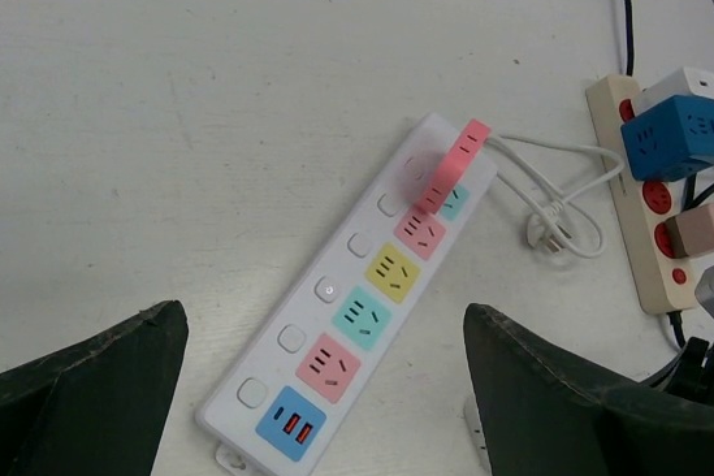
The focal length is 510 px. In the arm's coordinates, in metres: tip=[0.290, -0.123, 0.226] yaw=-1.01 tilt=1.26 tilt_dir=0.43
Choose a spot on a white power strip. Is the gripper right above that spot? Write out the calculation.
White power strip: pixel (277, 409)
Going straight down, the gripper lands at: (219, 380)
Error right in the image ≈ 0.035 m
Error up in the image ≈ -0.015 m
Image right, in the arm's axes = (cos(yaw), sin(yaw)) = (cos(-1.01), sin(-1.01)) = (0.532, -0.847)
Image up, in the arm's axes = (-sin(yaw), cos(yaw)) = (0.847, 0.532)
Move = error right · image right + error up · image up = 0.035 · (0.532, -0.847) + (-0.015) · (0.847, 0.532) = (0.006, -0.038) m
Goal = tip + move = (0.290, -0.123) + (0.006, -0.038) = (0.296, -0.161) m
Length of the move = √(0.006² + (-0.038)²) = 0.038 m
Lined up (within 0.02 m)? 0.038 ≥ 0.02, so no
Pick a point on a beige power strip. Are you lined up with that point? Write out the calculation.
Beige power strip: pixel (665, 278)
Going straight down, the gripper lands at: (219, 380)
Error right in the image ≈ 0.397 m
Error up in the image ≈ 0.109 m
Image right, in the arm's axes = (cos(yaw), sin(yaw)) = (cos(-1.01), sin(-1.01)) = (0.532, -0.847)
Image up, in the arm's axes = (-sin(yaw), cos(yaw)) = (0.847, 0.532)
Move = error right · image right + error up · image up = 0.397 · (0.532, -0.847) + 0.109 · (0.847, 0.532) = (0.304, -0.278) m
Goal = tip + move = (0.290, -0.123) + (0.304, -0.278) = (0.594, -0.401) m
Length of the move = √(0.304² + (-0.278)²) = 0.412 m
Lined up (within 0.02 m)? 0.412 ≥ 0.02, so no
